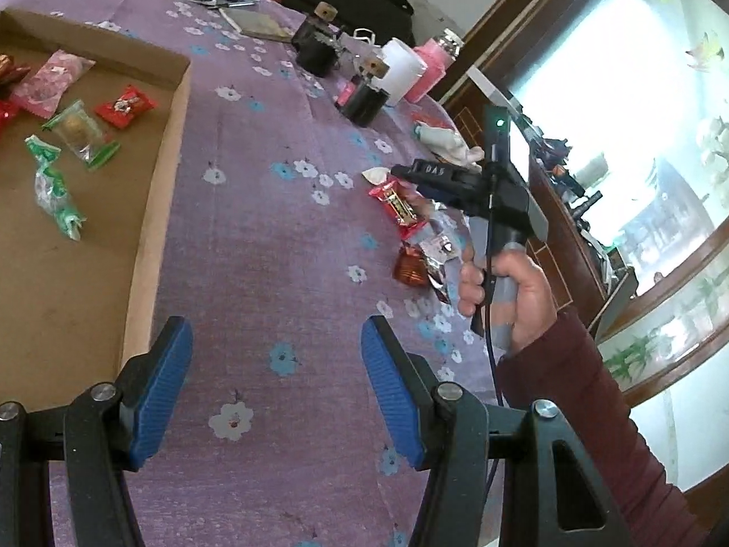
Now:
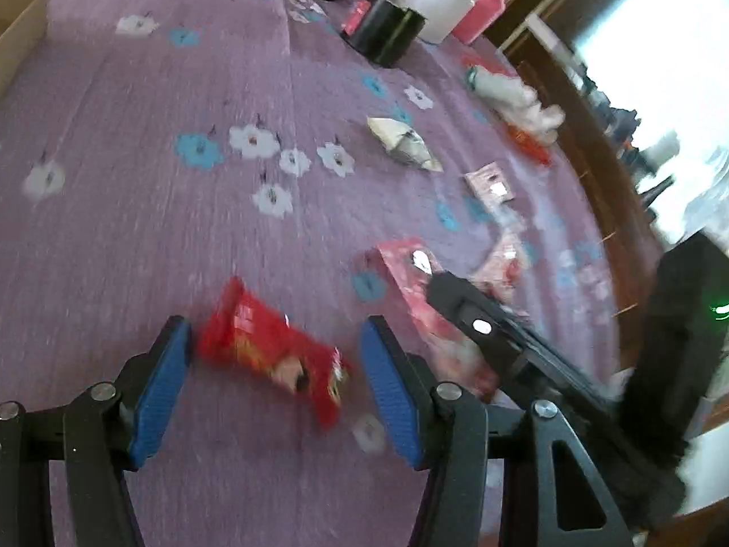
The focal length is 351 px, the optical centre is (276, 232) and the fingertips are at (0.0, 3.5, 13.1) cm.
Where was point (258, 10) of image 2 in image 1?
[288, 89]
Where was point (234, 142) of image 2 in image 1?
[298, 169]
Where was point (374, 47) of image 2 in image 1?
[356, 114]
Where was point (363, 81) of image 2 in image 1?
[352, 137]
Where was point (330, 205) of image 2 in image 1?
[345, 203]
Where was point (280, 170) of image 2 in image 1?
[321, 184]
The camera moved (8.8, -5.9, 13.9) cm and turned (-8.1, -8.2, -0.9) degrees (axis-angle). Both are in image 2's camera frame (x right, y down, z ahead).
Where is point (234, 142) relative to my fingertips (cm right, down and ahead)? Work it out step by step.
Match in image 1: (298, 169)
Lens distortion: small
With the camera's turn undone = (298, 169) rotated by (8.1, 8.2, 0.9) degrees = (353, 115)
Parallax in x = 353 − 234 = 119 px
Pixels from centre = 353 − 276 = 77 px
Depth = (focal length × move right − pixels from centre × move ahead) ÷ parallax = (351 × 8.8 − 77 × 13.9) ÷ 119 = (3088.8 − 1070.3) ÷ 119 = 2018.5 ÷ 119 = 17.0 cm
Right of the camera ≈ -2.1 cm
Down from the camera ≈ -4.5 cm
Offset = (right, down, depth) − fingertips = (-2.1, -4.5, 17.0) − (0.0, 3.5, 13.1) = (-2.1, -8.0, 3.9) cm
Between the fingers? no
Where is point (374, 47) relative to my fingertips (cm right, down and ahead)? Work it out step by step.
Match in image 1: (356, 114)
Lens distortion: too large to triangulate
Estimated depth ≈ 25.3 cm
Right of the camera ≈ 8.1 cm
Down from the camera ≈ -15.2 cm
Offset = (right, down, depth) − fingertips = (8.1, -15.2, 25.3) − (0.0, 3.5, 13.1) = (8.1, -18.7, 12.2) cm
Between the fingers? no
